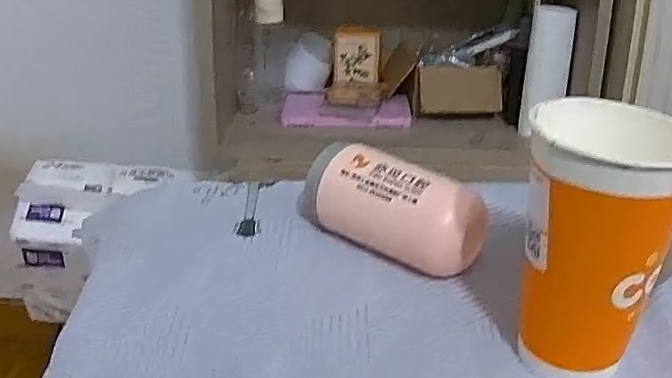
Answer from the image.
**Were the wrist camera rolled upside down about its lens axis, would the orange paper cup located at (615, 168) show up to the left or right of the pink cylinder located at (407, 212)?
1) left
2) right**
1) left

**If the wrist rolled 180 degrees so the camera is upside down, would the orange paper cup located at (615, 168) show up to the right or left of the pink cylinder located at (407, 212)?
1) right
2) left**
2) left

